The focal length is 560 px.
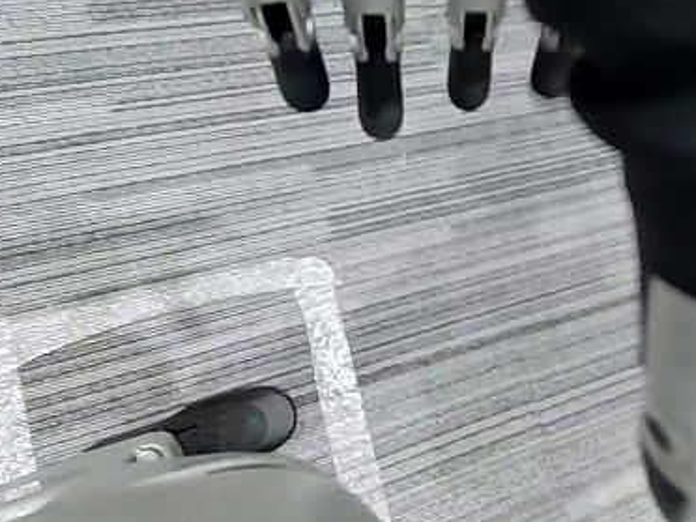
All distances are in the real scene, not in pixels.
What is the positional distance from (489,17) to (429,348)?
480 millimetres

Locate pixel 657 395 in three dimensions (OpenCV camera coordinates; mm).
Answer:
(37, 16, 64)

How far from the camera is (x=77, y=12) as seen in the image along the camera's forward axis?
57.7 cm

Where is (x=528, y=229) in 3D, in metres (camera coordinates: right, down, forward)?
(0.206, -0.037, 0.620)

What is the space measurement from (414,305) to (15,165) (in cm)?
39.2

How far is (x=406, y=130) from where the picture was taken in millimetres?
611

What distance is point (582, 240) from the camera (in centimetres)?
62.9

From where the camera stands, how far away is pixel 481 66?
15.8 cm

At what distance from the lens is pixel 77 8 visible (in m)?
0.577

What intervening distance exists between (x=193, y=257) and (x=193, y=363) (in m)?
0.100

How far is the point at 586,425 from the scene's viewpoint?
60.9 cm

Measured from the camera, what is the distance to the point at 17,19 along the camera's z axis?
0.569 meters

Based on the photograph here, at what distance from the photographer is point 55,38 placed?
572mm

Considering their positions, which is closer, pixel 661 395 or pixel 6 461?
pixel 661 395

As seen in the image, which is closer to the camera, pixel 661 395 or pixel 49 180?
pixel 661 395

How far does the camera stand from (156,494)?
22.4cm

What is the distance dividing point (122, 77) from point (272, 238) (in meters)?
0.210

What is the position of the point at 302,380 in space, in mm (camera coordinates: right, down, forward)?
(-41, 115, 574)

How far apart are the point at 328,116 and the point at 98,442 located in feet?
1.214

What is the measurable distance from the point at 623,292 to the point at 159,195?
0.516 metres
